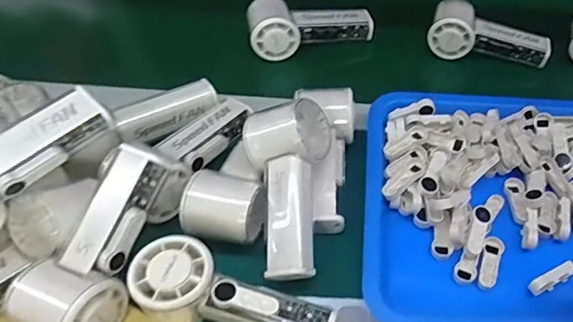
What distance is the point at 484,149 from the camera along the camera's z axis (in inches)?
17.06

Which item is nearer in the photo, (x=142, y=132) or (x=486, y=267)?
(x=486, y=267)

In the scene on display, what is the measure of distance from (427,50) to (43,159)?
0.434m

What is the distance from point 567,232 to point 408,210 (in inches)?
5.83

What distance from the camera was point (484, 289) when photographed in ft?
1.204

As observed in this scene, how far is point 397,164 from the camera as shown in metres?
0.443

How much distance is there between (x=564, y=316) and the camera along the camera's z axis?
0.351 m

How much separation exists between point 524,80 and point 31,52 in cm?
150.9

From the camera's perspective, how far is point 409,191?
1.383ft

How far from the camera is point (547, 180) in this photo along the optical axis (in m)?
0.425

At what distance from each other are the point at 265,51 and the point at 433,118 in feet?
0.752

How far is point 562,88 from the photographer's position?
1.980 feet

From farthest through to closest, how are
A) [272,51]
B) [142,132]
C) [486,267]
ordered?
[272,51] → [142,132] → [486,267]

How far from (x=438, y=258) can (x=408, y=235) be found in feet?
0.112

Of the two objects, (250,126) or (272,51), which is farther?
(272,51)

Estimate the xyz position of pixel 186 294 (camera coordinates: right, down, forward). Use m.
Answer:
(-0.068, 0.096, 0.349)

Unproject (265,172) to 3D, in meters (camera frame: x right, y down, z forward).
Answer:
(-0.015, 0.011, 0.418)

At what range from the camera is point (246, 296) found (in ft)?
1.141

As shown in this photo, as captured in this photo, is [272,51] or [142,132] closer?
[142,132]

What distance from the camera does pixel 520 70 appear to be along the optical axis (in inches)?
22.91

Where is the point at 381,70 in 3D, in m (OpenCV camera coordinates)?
(0.132, -0.122, 0.626)

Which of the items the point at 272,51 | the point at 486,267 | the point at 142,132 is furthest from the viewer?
the point at 272,51

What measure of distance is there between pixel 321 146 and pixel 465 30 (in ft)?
0.868
